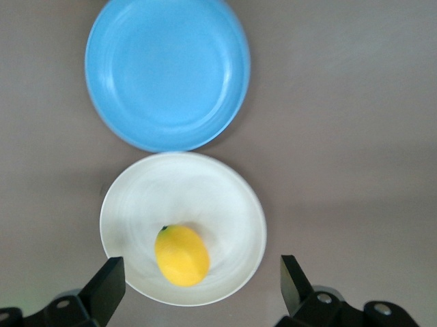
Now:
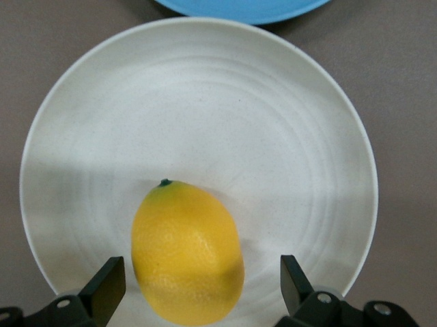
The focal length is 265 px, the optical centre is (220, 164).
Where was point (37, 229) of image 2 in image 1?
[113, 256]
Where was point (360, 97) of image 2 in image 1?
[253, 164]
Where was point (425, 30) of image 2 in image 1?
[277, 127]
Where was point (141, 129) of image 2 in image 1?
[149, 199]
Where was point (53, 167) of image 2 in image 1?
[113, 227]
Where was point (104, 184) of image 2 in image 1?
[137, 228]
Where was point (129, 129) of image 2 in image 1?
[143, 200]
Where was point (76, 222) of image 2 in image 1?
[128, 248]
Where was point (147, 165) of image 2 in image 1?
[156, 215]
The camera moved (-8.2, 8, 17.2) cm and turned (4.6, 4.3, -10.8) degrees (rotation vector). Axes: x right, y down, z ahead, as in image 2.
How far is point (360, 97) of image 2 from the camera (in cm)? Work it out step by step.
Match in image 1: (253, 164)
Lens distortion: small
Without the rotation = (253, 164) rotated by (-4.6, -4.3, 10.8) degrees = (231, 189)
Shift in x = 231 − 360 = -129 px
Pixels from centre = 231 − 220 = 11 px
Depth = (focal length × move right − pixels from centre × move ahead) / shift = (265 × (-8.2) − 11 × 17.2) / (-129) = (-2173 − 189.2) / (-129) = -2362.2 / (-129) = 18.3 cm
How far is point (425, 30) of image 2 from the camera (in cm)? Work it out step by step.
Match in image 1: (277, 127)
Lens distortion: small
Without the rotation = (277, 127) rotated by (-4.6, -4.3, 10.8) degrees = (260, 158)
Shift in x = 260 − 425 = -165 px
Pixels from centre = 260 − 220 = 40 px
Depth = (focal length × move right − pixels from centre × move ahead) / shift = (265 × (-8.2) − 40 × 17.2) / (-165) = (-2173 − 688) / (-165) = -2861 / (-165) = 17.3 cm
